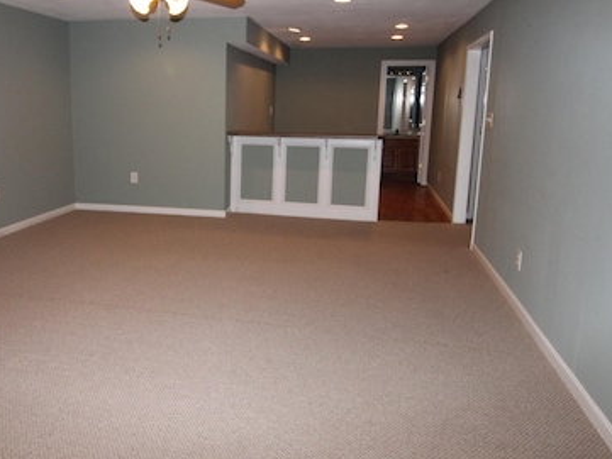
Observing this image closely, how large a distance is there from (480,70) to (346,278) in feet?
10.4

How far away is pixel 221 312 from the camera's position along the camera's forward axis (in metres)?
3.46

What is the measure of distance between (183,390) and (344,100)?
7765mm

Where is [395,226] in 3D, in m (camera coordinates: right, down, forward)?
(0.95, -0.04, 6.26)

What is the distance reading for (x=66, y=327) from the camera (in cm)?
306

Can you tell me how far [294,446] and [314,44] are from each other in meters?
7.64

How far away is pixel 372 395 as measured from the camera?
262 cm

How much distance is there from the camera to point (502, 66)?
14.9 feet

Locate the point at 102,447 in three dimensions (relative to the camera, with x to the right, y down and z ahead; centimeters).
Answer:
(-79, 85, 205)

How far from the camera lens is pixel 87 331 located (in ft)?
9.97

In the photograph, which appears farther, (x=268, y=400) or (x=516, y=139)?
(x=516, y=139)

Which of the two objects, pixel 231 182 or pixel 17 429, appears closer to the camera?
pixel 17 429

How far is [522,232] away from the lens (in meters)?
3.79

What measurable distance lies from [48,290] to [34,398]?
1.47 meters

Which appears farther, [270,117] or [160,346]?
[270,117]

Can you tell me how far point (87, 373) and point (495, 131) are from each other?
362 cm

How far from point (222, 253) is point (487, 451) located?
117 inches

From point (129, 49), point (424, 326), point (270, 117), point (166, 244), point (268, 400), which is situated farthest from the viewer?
point (270, 117)

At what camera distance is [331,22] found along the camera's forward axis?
631 centimetres

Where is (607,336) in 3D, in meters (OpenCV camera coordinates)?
(1.21, 0.43, 2.49)

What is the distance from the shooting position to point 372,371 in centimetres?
284

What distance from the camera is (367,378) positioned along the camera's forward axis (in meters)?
2.77

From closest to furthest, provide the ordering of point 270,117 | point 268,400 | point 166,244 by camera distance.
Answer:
point 268,400, point 166,244, point 270,117
